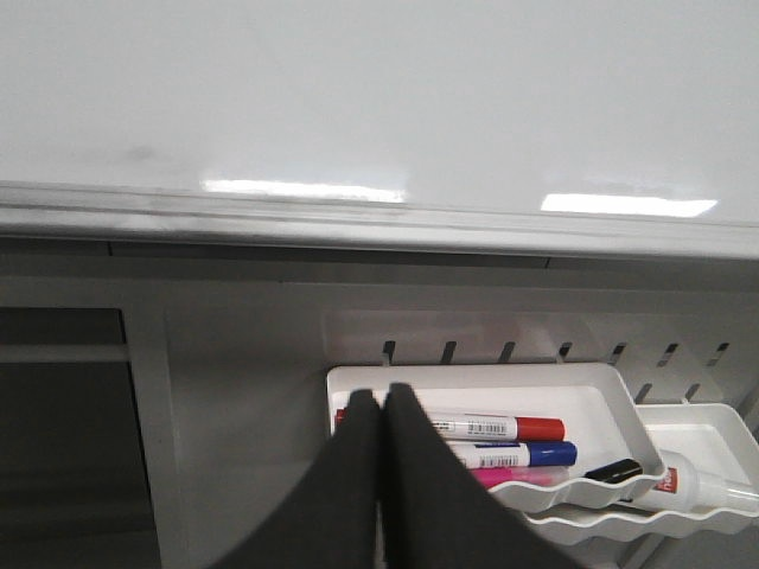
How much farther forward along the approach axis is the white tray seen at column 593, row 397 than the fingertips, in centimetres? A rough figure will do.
25
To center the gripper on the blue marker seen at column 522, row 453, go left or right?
right
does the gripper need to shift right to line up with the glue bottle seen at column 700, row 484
yes
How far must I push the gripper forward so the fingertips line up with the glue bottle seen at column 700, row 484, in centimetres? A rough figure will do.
20
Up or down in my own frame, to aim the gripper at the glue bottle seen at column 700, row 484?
down
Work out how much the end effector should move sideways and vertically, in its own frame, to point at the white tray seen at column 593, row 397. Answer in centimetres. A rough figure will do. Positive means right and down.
[15, 15]
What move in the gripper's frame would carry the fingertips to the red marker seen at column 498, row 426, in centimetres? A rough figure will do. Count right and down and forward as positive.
[8, 15, 21]
